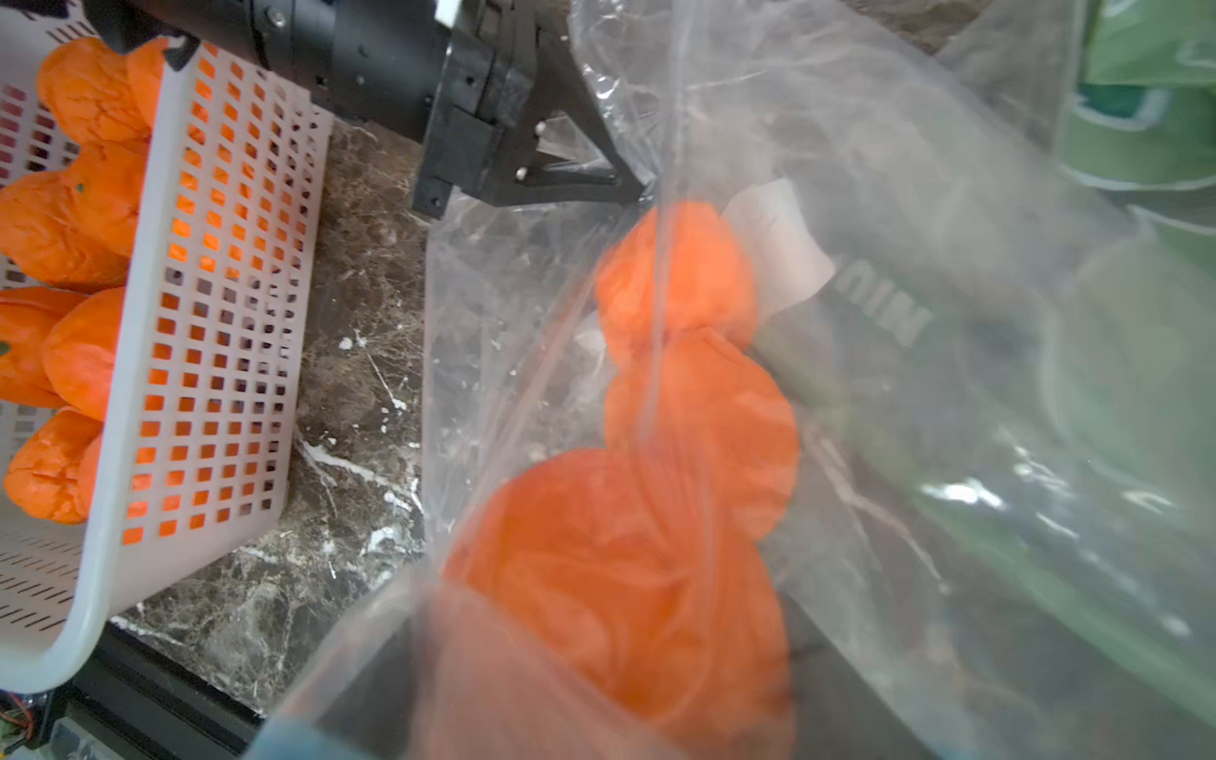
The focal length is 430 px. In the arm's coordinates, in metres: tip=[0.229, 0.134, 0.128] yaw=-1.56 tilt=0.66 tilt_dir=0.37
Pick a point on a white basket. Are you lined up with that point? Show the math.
White basket: pixel (196, 449)
Where the gripper would land if lowered straight down: (672, 525)
Gap right in the image ≈ -0.216 m
Gap up in the image ≈ 0.032 m
Image right, in the arm's axes = (cos(yaw), sin(yaw)) = (cos(-1.56), sin(-1.56)) = (0.011, -1.000)
Image up, in the arm's axes = (-sin(yaw), cos(yaw)) = (1.000, 0.011)
Move = gap right * image right + gap up * image up = -0.216 * (0.011, -1.000) + 0.032 * (1.000, 0.011) = (0.030, 0.216) m
Target = tip + move = (0.229, 0.134) + (0.030, 0.216) = (0.259, 0.350) m
Distance to move = sqrt(0.030^2 + 0.216^2) = 0.218 m
Lined up (within 0.02 m)? 0.218 >= 0.02, so no
